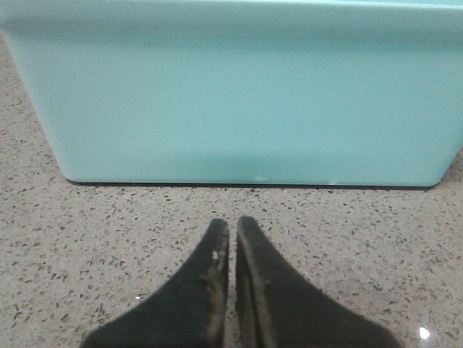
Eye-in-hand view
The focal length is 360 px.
Prompt: How far to go forward till I'm level with the blue box located at (x=246, y=93) (cm)?
Response: 7.1 cm

Prompt: how much do we shift the wrist sideways to center the fingers on the blue box located at (x=246, y=93)
Use cm.
Response: right 0.8 cm

Prompt: How far should the fingers shift up or down, in the wrist frame, to be in line with the blue box located at (x=246, y=93) (cm)?
Response: up 4.2 cm

